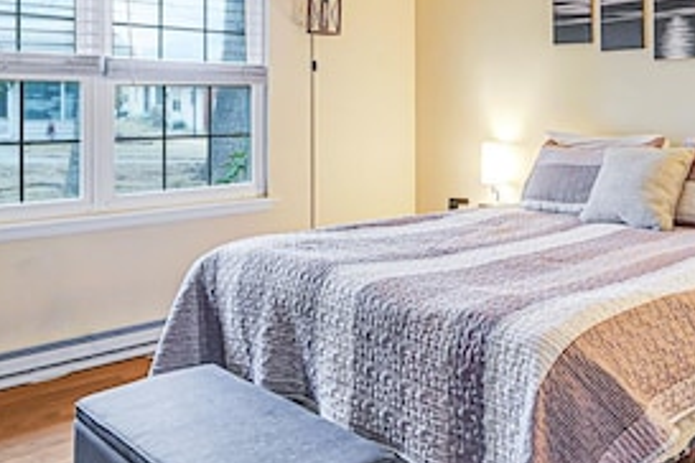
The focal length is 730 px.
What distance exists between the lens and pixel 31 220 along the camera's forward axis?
12.3ft

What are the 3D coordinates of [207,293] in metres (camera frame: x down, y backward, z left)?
(0.20, -2.75, 0.47)

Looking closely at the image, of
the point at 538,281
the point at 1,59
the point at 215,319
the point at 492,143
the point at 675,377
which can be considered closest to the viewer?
the point at 675,377

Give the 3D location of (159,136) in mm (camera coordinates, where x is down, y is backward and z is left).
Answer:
(-536, -4089, 984)

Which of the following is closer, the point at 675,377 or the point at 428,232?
the point at 675,377

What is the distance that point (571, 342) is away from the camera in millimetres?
1673

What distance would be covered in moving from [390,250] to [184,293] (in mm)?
760

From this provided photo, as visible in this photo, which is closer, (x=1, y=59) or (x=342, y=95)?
(x=1, y=59)

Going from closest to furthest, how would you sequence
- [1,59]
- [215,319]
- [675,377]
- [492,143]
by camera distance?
1. [675,377]
2. [215,319]
3. [1,59]
4. [492,143]

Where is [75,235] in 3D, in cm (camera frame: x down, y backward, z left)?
(-1, -387, 130)

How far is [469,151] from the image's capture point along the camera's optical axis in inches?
186

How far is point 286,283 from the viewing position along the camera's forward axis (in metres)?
2.38

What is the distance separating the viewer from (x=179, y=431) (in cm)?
205

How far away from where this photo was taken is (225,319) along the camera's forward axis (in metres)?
2.66

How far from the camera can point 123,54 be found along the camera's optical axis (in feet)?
12.7

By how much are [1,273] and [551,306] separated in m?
2.77

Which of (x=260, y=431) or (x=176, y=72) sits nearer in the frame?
(x=260, y=431)

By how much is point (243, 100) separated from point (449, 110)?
1.36 metres

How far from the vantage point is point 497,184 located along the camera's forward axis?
14.3ft

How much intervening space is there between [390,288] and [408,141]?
10.2ft

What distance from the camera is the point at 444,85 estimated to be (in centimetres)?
480

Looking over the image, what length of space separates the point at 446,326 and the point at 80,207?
259cm

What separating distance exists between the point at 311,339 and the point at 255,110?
2380mm
